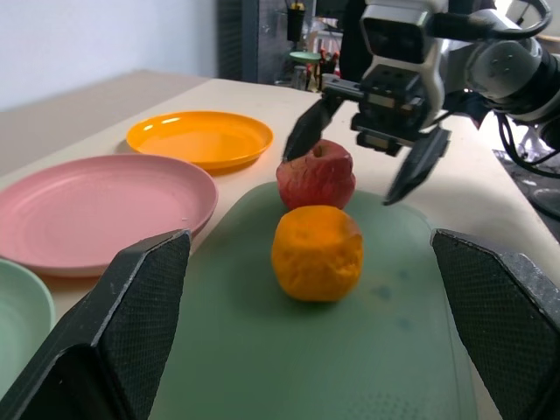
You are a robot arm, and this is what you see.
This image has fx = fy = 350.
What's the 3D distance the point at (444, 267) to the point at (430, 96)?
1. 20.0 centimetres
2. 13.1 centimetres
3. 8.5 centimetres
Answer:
1.
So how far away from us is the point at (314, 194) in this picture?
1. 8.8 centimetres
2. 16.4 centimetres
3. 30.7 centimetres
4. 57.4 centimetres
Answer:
3.
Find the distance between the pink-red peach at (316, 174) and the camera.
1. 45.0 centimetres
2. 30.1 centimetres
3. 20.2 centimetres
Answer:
2.
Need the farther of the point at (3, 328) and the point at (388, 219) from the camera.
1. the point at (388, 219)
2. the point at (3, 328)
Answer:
1.
